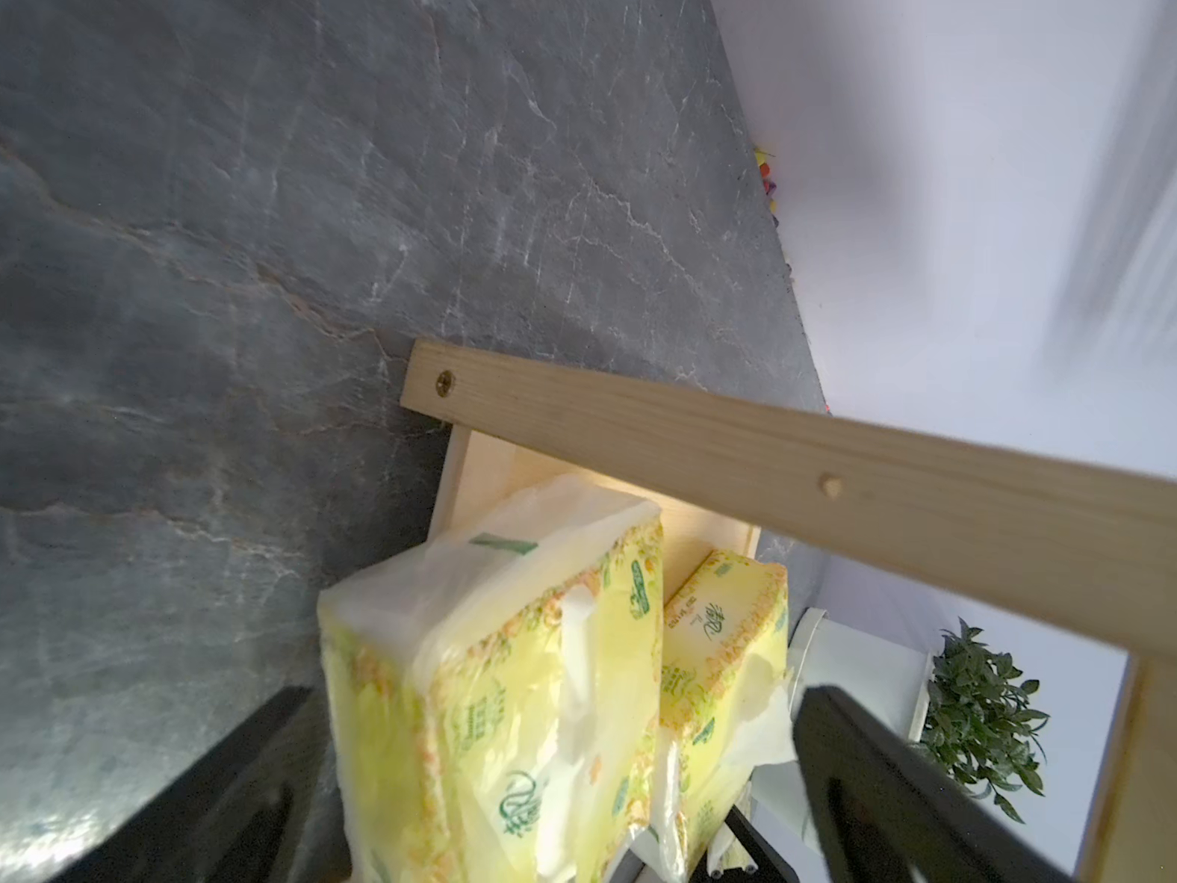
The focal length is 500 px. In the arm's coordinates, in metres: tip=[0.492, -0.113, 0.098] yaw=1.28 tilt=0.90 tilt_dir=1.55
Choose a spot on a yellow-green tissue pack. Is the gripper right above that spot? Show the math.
Yellow-green tissue pack: pixel (492, 645)
Going straight down, the gripper lands at: (473, 661)
Gap right in the picture ~ 0.006 m
Gap up in the picture ~ 0.000 m
Picture right, in the arm's axes = (cos(yaw), sin(yaw)) = (cos(1.28), sin(1.28)) = (0.287, 0.958)
Picture up, in the arm's axes = (-sin(yaw), cos(yaw)) = (-0.958, 0.287)
Move = gap right * picture right + gap up * picture up = 0.006 * (0.287, 0.958) + 0.000 * (-0.958, 0.287) = (0.002, 0.006) m
Goal = tip + move = (0.492, -0.113) + (0.002, 0.006) = (0.494, -0.107) m
Distance to move = sqrt(0.002**2 + 0.006**2) = 0.006 m
Lined up (within 0.02 m)? 0.006 < 0.02, so yes
